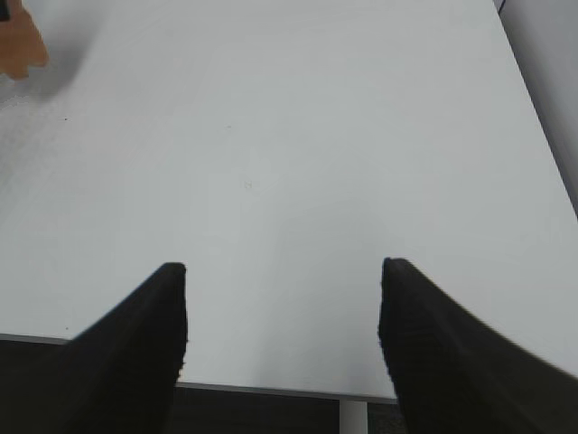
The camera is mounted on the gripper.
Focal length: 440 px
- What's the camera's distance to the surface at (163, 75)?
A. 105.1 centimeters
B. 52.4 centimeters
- B
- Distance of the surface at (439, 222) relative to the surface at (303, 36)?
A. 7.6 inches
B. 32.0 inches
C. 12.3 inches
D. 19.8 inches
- C
